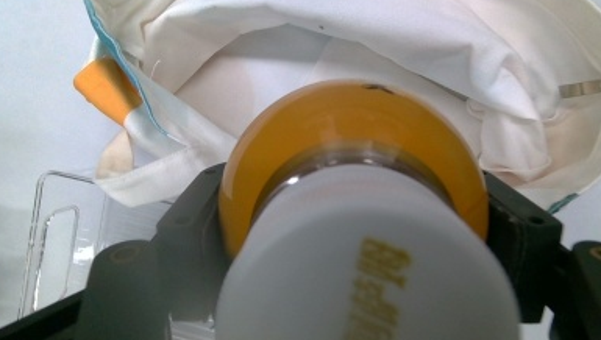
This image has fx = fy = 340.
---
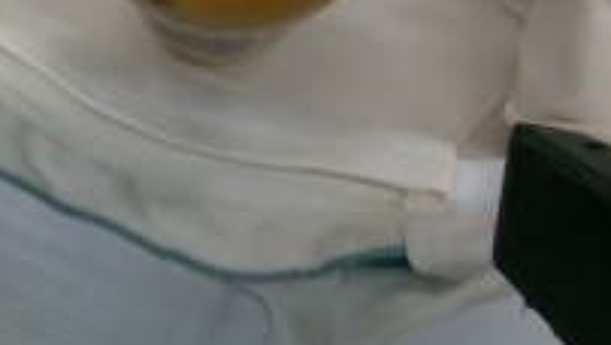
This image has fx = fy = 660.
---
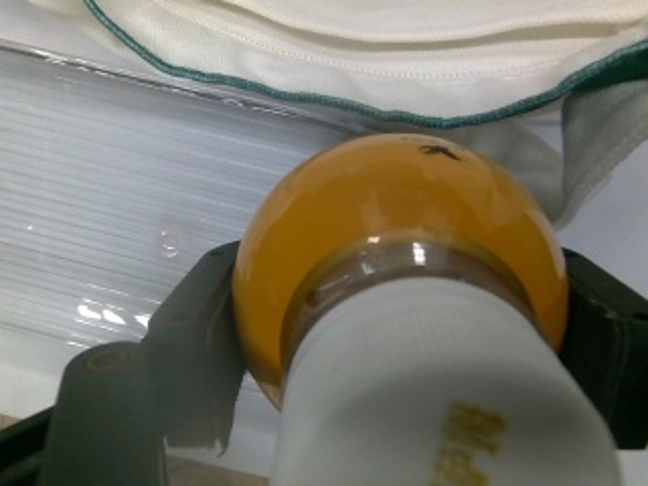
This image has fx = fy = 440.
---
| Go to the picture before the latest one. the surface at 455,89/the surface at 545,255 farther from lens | the surface at 455,89 |
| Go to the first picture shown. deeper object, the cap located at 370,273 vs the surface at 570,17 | the surface at 570,17 |
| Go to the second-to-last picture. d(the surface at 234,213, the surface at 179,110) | 4.0 cm |
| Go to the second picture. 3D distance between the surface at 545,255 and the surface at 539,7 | 12.9 cm |
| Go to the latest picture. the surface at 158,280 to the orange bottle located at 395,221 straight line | 19.0 cm |
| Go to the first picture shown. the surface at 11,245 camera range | 34.2 cm |
